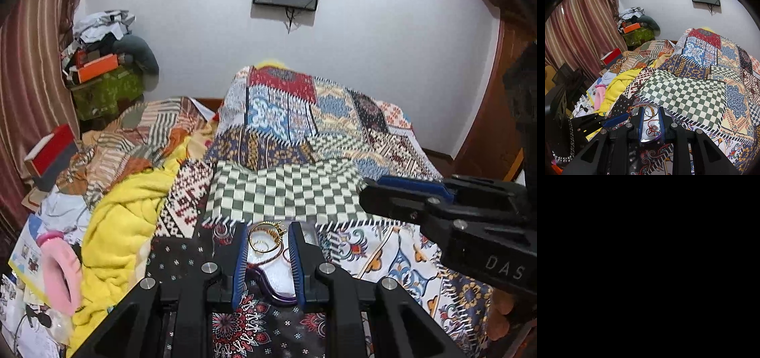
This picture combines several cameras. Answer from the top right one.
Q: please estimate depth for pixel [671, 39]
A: 133.1 centimetres
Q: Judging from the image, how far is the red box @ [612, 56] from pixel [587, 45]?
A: 75.1 centimetres
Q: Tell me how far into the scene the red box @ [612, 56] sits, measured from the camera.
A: 93.2 centimetres
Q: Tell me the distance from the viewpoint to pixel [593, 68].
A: 127.5 centimetres
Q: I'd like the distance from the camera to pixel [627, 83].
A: 38.1 centimetres
